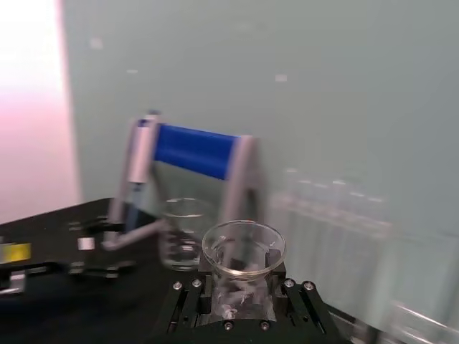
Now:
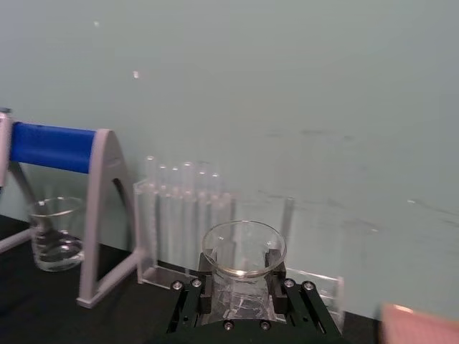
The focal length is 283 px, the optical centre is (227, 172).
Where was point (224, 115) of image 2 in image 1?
[389, 128]
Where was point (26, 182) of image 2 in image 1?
[159, 180]
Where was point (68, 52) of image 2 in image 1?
[213, 57]
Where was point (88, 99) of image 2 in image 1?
[226, 103]
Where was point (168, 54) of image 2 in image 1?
[324, 55]
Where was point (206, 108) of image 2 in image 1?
[364, 118]
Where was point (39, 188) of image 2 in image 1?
[168, 186]
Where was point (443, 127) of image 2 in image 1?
out of view
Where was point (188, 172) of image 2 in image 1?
[337, 191]
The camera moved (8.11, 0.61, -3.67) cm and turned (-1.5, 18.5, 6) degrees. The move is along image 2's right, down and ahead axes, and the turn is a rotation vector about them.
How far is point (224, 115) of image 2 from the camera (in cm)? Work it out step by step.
Same point in image 1: (389, 128)
Lens distortion: small
Corrected for the turn = (389, 128) rotated by (1.5, -18.5, -6) degrees = (279, 115)
Parallax in x = 279 − 224 = 55 px
Pixels from centre = 279 − 227 = 52 px
Depth = (focal length × move right − pixels from centre × move ahead) ÷ parallax = (283 × 8.11 − 52 × (-3.67)) ÷ 55 = (2295.13 − (-190.84)) ÷ 55 = 2485.97 ÷ 55 = 45.2 cm
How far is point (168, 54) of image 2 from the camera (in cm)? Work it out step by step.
Same point in image 1: (324, 55)
Lens distortion: small
Corrected for the turn = (324, 55) rotated by (1.5, -18.5, -6) degrees = (217, 48)
Parallax in x = 217 − 168 = 49 px
Pixels from centre = 217 − 227 = -10 px
Depth = (focal length × move right − pixels from centre × move ahead) ÷ parallax = (283 × 8.11 − (-10) × (-3.67)) ÷ 49 = (2295.13 − 36.7) ÷ 49 = 2258.43 ÷ 49 = 46.1 cm
